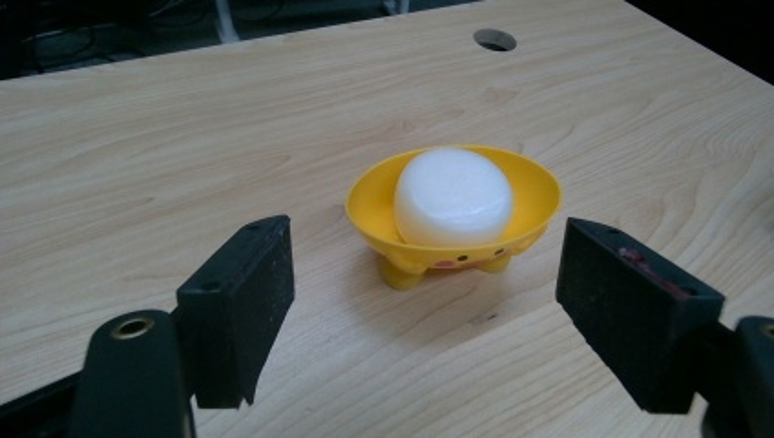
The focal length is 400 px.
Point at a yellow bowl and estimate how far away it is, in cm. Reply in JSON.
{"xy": [407, 260], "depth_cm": 20.7}
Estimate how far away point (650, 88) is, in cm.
41.7
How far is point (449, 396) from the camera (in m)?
0.210
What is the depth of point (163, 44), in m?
1.389
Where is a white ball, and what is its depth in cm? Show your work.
Pixel: (453, 190)
Edges: (395, 198), (513, 198)
Size in pixels = 513 − 395 = 118 px
Actual size ≈ 6.4 cm
Distance from the camera = focal length × actual size ÷ size in pixels = 400 × 6.4 ÷ 118 = 21.7 cm
